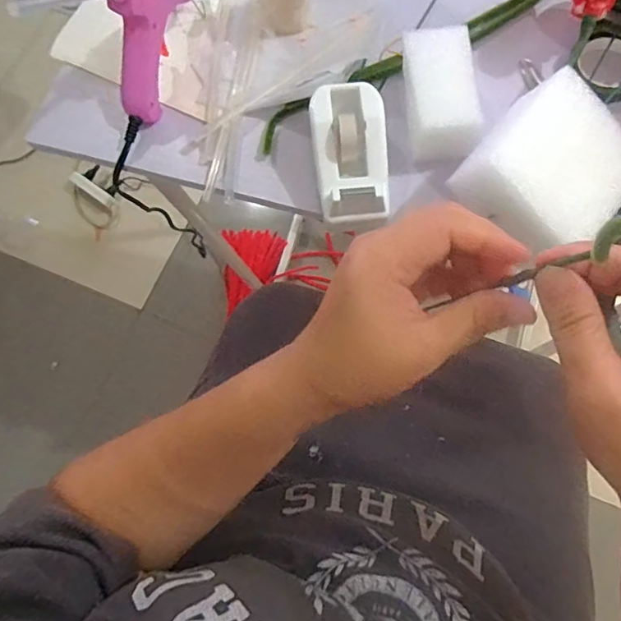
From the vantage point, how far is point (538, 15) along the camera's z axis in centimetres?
40.4

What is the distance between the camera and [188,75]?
0.43 metres

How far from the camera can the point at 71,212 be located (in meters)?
1.18

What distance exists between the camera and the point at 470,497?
1.638 feet

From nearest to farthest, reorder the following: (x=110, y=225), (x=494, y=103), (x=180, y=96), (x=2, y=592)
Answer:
(x=2, y=592)
(x=494, y=103)
(x=180, y=96)
(x=110, y=225)

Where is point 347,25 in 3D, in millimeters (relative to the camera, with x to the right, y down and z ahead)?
(33, -243, 421)

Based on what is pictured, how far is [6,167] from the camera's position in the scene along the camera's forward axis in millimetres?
1196

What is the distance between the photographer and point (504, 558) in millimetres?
475

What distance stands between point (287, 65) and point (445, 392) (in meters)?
0.34

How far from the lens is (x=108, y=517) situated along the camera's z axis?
0.31 m

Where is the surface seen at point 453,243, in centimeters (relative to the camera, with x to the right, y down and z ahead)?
(6.3, -3.0, 21.9)

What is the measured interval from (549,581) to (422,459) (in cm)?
14.7

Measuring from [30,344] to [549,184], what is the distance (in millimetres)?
1123

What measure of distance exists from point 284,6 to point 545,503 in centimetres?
49.1

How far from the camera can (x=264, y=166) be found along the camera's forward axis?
0.41 metres

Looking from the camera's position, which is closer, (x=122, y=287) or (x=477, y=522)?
(x=477, y=522)

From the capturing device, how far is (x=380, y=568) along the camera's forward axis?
1.058 feet

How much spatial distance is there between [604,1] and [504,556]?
0.47m

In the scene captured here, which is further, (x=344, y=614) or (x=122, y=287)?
(x=122, y=287)

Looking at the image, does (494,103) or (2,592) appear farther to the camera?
(494,103)

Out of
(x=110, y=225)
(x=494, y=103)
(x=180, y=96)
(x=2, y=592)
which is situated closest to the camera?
(x=2, y=592)

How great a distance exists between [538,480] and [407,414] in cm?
13.6

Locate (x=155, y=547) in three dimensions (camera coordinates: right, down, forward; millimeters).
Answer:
(-85, 132, 318)
